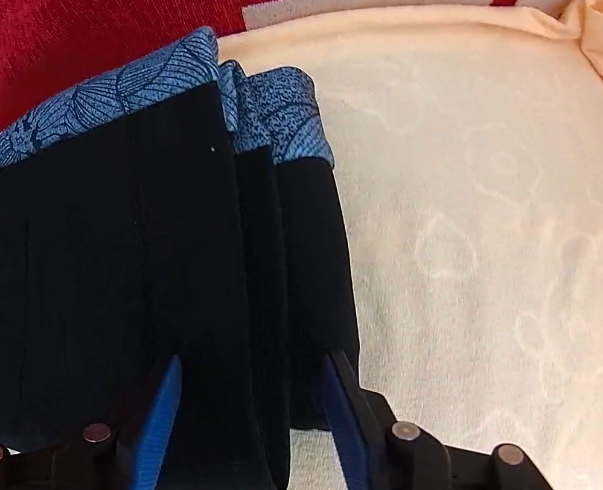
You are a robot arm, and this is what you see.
Which is closest to the camera between the pants at (x=137, y=248) and pixel (x=455, y=92)? the pants at (x=137, y=248)
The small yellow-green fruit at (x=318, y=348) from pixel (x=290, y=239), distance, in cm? not in frame
how far apart pixel (x=479, y=157) and pixel (x=160, y=305)
I need it in cm. around 16.5 cm
